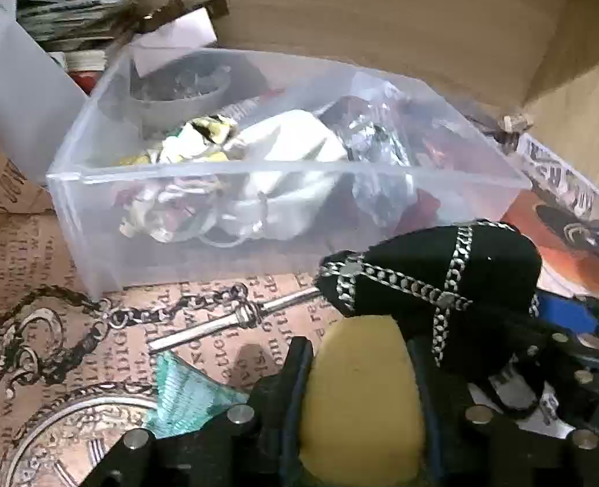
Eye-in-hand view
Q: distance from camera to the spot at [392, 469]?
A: Depth: 7.6 cm.
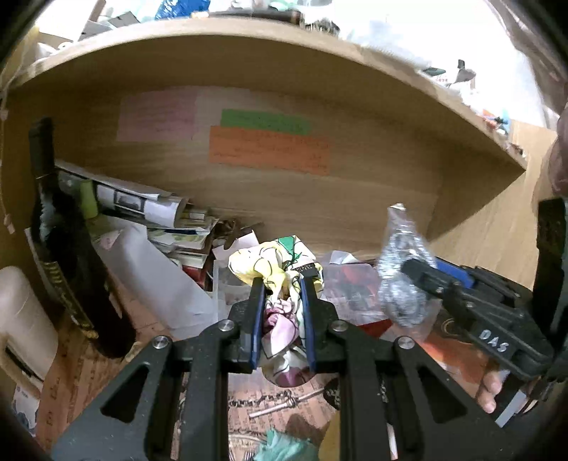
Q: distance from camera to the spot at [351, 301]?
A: Depth: 37.1 cm.
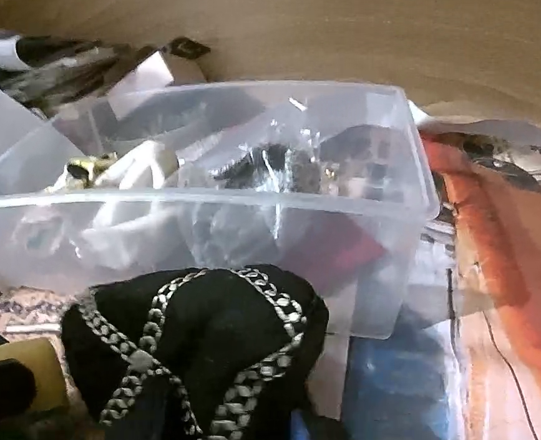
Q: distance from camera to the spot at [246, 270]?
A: Depth: 11.7 cm.
